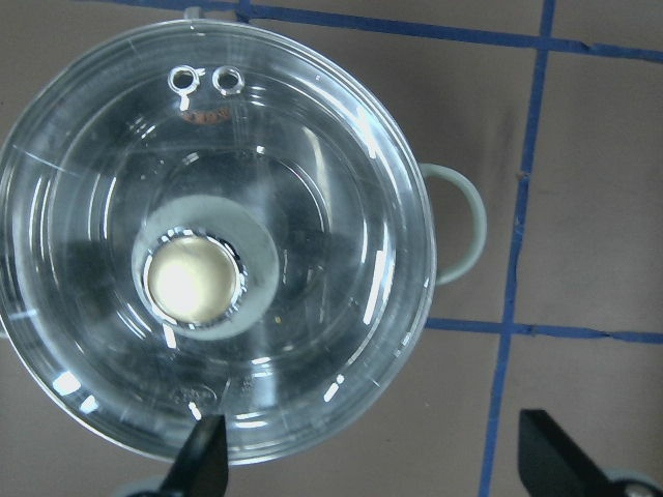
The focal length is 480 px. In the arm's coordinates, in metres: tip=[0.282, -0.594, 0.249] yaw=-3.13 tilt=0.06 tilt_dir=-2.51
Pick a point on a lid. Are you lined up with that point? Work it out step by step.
Lid: at (218, 235)
Going straight down, the gripper lands at: (340, 318)
Gap right in the picture: about -0.058 m
Gap up in the picture: about 0.060 m
Picture right, in the arm's axes = (cos(yaw), sin(yaw)) = (cos(-3.13), sin(-3.13)) = (-1.000, -0.012)
Picture up, in the arm's axes = (-sin(yaw), cos(yaw)) = (0.012, -1.000)
Move = gap right * picture right + gap up * picture up = -0.058 * (-1.000, -0.012) + 0.060 * (0.012, -1.000) = (0.059, -0.059) m
Goal = tip + move = (0.282, -0.594) + (0.059, -0.059) = (0.341, -0.653) m
Length of the move = sqrt(0.059^2 + (-0.059)^2) = 0.083 m
Lined up (within 0.02 m)? 0.083 >= 0.02, so no
